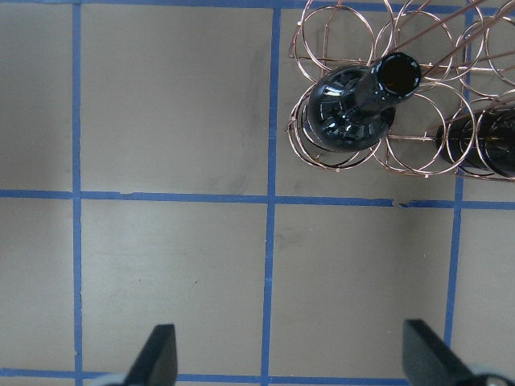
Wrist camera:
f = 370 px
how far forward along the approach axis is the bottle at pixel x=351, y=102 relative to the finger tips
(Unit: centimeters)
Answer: 11.6 centimeters ahead.
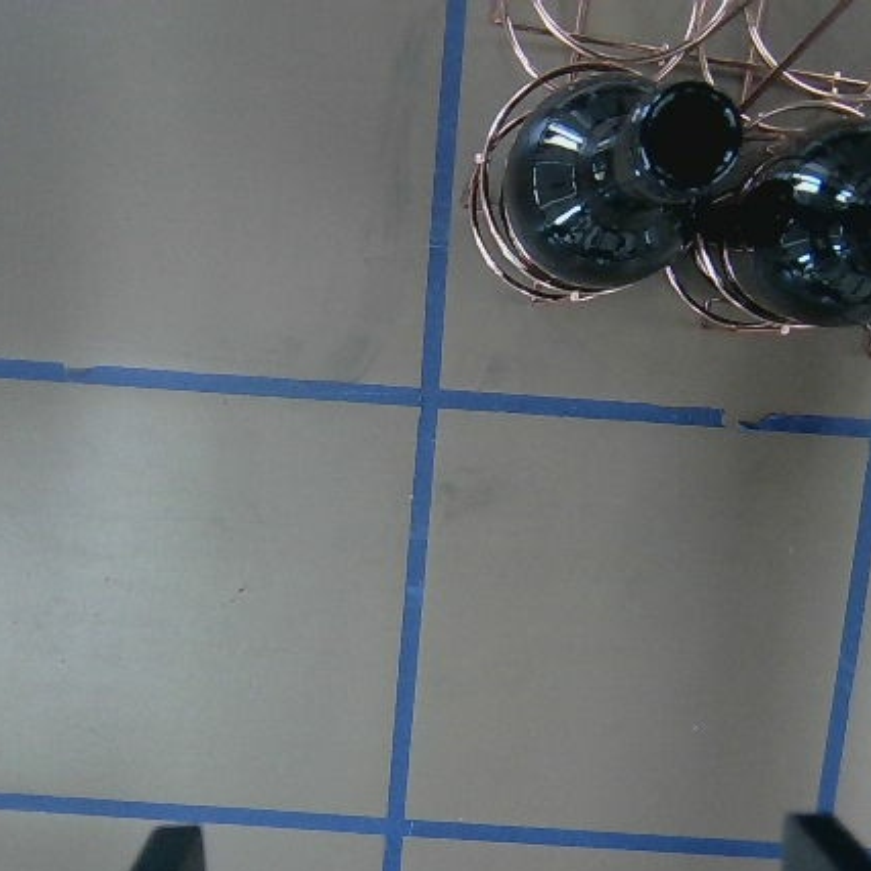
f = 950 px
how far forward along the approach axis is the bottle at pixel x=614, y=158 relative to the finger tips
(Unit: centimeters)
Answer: 14.5 centimeters ahead.
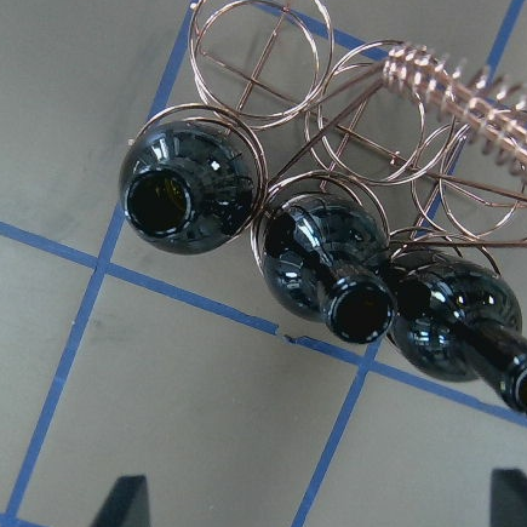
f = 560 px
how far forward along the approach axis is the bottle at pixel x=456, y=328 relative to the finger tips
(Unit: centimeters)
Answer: 13.5 centimeters ahead.
